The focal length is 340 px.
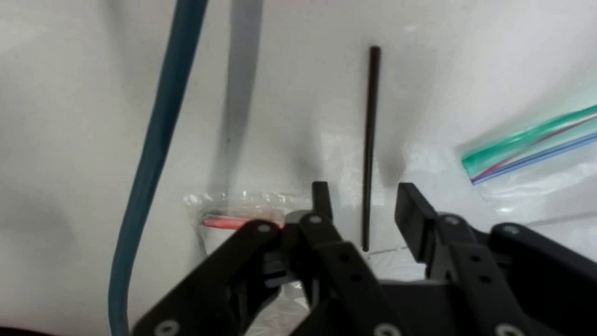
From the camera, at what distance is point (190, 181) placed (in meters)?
0.167

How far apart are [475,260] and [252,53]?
103 mm

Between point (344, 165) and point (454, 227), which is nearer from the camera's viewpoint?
point (454, 227)

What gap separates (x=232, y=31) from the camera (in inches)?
4.94

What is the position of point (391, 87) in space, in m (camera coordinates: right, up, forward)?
(0.037, 0.033, 0.140)

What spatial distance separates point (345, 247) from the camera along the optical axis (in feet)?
0.332

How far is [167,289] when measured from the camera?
0.220 meters

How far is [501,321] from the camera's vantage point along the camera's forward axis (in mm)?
72

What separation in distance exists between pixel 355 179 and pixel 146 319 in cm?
11.4

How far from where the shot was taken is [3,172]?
0.533 feet

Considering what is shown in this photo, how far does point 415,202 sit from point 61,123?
156mm

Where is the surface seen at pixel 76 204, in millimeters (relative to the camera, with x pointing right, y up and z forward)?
(-115, -18, 176)

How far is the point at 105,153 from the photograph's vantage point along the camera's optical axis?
0.157m

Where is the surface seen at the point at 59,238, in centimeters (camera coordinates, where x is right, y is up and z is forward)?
(-13.4, -3.8, 19.1)

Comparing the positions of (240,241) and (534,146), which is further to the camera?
(534,146)

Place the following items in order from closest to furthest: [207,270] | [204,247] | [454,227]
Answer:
[207,270] → [454,227] → [204,247]

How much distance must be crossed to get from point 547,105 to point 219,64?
0.455ft

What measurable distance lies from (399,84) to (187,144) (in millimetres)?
95

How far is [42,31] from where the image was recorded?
4.88 inches

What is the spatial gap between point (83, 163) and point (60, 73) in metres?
0.045

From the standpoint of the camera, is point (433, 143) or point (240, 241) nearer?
point (240, 241)

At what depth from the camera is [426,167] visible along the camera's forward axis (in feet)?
0.545

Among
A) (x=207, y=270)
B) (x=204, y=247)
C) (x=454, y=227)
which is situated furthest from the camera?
(x=204, y=247)
